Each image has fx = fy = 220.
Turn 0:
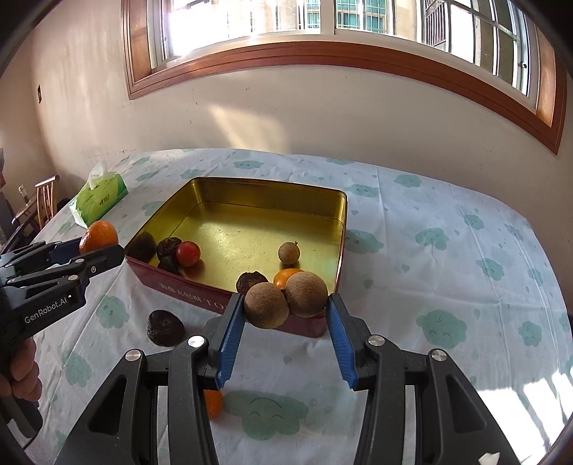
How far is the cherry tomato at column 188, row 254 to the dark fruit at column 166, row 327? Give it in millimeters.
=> 94 mm
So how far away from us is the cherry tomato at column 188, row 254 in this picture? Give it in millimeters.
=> 238 mm
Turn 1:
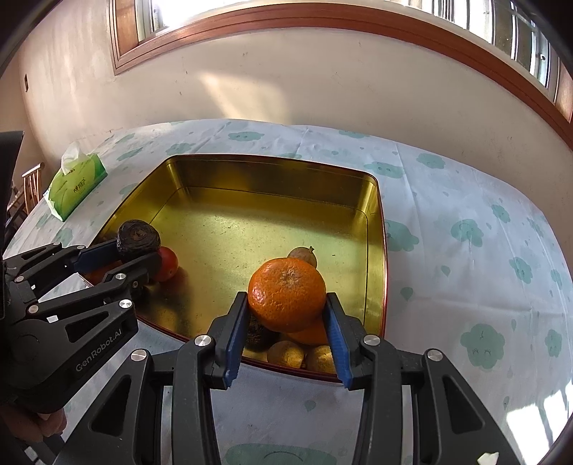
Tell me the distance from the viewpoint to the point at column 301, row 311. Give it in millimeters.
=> 99 mm
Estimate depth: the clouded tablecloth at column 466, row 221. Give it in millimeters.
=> 219 mm
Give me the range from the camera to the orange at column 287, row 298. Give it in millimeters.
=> 100 mm
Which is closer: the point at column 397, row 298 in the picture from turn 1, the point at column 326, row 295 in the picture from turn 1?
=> the point at column 326, row 295 in the picture from turn 1
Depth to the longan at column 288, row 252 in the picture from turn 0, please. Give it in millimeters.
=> 238 mm
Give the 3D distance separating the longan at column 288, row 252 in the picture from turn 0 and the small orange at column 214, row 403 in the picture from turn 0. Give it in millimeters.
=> 167 mm
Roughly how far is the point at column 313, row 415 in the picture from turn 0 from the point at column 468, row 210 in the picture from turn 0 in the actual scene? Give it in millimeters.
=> 445 mm
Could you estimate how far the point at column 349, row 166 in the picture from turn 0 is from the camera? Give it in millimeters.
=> 436 mm
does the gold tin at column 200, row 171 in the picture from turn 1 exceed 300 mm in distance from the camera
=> no
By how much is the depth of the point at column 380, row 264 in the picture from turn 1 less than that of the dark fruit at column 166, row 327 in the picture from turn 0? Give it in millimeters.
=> 30 mm
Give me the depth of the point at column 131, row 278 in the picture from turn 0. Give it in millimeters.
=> 237 mm
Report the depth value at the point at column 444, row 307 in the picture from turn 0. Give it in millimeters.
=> 194 mm
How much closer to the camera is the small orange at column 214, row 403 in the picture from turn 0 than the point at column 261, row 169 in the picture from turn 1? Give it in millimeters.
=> 99 mm
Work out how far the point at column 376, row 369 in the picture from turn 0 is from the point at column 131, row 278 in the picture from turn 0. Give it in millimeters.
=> 293 mm
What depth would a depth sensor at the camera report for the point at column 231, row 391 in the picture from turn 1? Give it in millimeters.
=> 122 mm
